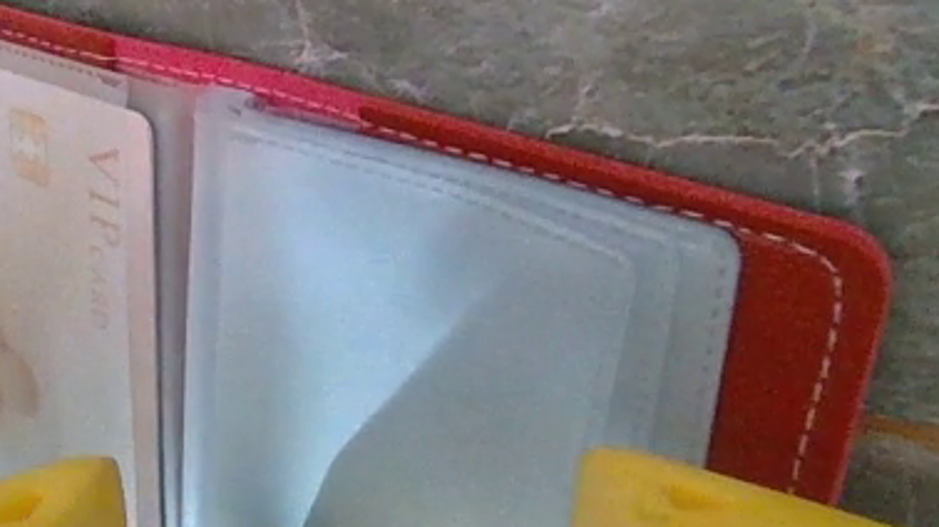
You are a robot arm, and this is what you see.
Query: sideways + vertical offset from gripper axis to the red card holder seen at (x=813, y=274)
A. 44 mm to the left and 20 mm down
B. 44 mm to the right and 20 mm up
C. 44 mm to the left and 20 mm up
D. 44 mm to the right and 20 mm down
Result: B
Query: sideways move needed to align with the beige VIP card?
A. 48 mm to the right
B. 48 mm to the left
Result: B
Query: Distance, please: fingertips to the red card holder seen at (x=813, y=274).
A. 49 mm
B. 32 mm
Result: A
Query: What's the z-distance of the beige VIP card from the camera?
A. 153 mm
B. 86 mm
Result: A
